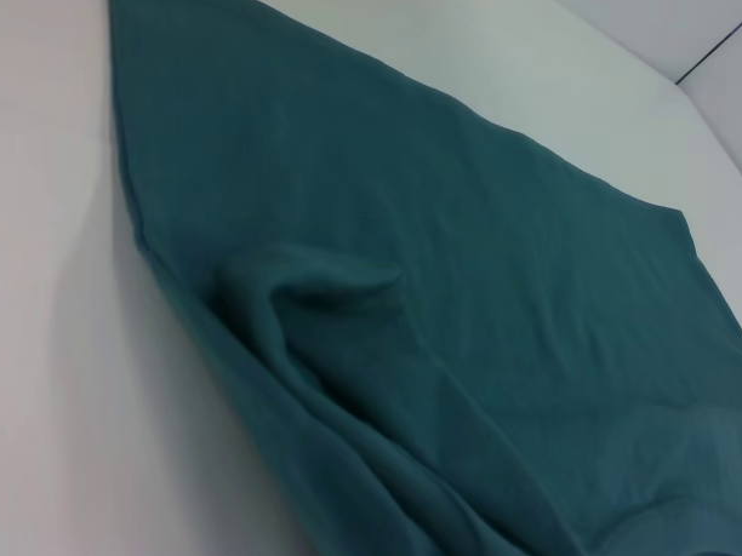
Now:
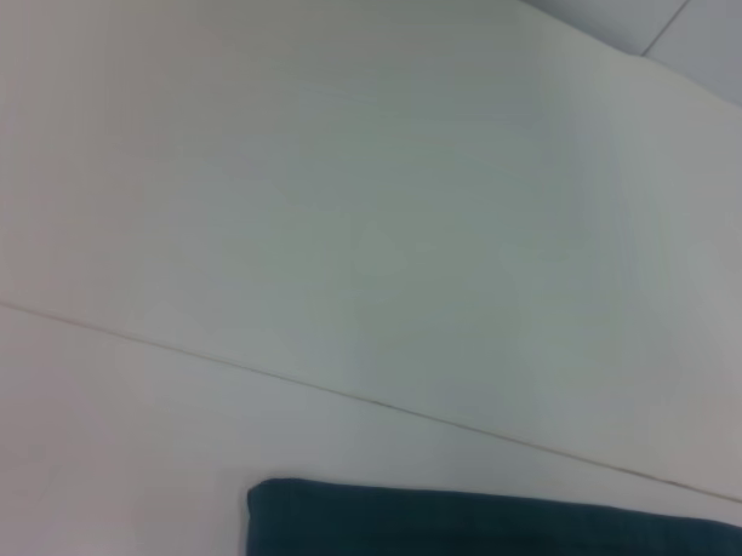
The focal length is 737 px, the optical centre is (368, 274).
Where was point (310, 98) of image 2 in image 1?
out of view
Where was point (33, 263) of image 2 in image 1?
out of view
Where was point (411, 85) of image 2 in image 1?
out of view
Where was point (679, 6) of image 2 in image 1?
out of view
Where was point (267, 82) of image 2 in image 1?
out of view
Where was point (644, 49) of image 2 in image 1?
out of view
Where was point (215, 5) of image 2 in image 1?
out of view
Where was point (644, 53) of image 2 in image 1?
out of view
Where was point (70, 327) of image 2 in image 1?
out of view
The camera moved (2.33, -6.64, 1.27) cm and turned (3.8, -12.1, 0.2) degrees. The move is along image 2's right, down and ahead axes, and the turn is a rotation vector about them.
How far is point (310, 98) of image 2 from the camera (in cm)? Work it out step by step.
Match in image 1: out of view, so can't triangulate
Depth ≈ 46.4 cm
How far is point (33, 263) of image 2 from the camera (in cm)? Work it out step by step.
Match in image 1: out of view, so can't triangulate
Depth ≈ 29.7 cm
